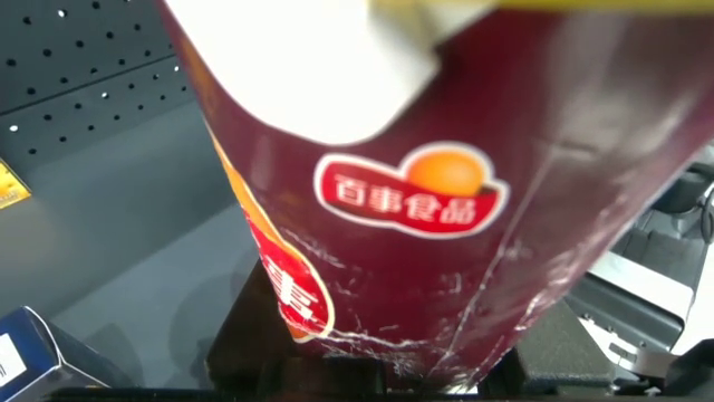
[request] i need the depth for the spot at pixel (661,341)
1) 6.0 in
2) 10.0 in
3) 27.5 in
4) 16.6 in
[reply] 4
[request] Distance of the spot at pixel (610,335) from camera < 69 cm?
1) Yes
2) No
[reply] 1
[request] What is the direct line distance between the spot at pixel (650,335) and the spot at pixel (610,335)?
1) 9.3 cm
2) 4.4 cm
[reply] 2
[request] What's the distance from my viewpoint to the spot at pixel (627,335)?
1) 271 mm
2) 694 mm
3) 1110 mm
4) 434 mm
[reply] 4
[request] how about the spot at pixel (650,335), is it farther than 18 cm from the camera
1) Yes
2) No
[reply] 1
